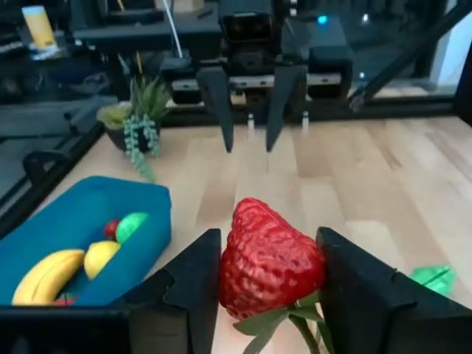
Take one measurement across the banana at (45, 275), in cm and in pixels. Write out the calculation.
Physical size ≈ 3.5 cm
Edge pixels: (34, 266), (61, 288)
Apparent size = √((61 - 34)² + (288 - 266)²) = 35 px
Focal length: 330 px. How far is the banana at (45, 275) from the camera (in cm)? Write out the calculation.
Depth = focal length × physical size / apparent size = 330 × 3.5 / 35 = 33.0 cm
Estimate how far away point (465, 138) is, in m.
0.558
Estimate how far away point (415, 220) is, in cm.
39.9
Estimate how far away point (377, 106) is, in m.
0.653
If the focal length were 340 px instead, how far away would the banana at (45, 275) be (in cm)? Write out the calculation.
Depth = focal length × physical size / apparent size = 340 × 3.5 / 35 = 34.0 cm
